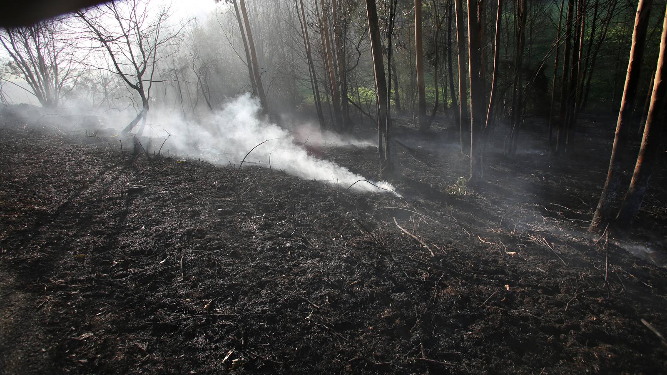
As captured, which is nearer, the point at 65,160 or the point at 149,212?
the point at 149,212

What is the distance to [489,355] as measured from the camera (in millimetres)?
2166

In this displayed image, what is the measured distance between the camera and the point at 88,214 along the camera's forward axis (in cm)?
409

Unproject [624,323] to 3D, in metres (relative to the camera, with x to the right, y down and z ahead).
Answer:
(2.41, 1.13, 2.39)

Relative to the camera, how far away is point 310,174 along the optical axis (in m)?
6.61

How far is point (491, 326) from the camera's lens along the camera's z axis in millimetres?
2420

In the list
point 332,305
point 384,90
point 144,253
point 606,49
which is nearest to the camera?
point 332,305

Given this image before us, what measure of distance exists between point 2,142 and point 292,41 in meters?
13.5

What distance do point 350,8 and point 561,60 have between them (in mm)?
15914

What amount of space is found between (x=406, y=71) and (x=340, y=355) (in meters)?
14.9

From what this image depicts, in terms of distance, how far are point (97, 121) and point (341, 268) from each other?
1354cm

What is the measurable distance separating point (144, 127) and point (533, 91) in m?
15.4

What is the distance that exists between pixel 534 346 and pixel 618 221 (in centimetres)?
268

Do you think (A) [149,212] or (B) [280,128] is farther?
(B) [280,128]

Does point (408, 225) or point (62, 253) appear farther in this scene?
point (408, 225)

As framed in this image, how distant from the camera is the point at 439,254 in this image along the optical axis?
3.47 metres

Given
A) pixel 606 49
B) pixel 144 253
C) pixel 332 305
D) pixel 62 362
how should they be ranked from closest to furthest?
pixel 62 362
pixel 332 305
pixel 144 253
pixel 606 49

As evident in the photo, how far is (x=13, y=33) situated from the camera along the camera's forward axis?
2.17 m

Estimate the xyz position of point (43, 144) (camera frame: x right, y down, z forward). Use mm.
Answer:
(-7513, -1107, 7477)

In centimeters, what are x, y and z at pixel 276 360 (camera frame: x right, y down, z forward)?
(-42, 128, 214)

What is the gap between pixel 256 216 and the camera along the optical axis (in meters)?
4.43

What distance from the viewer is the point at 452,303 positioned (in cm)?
268

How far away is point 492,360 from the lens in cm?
212
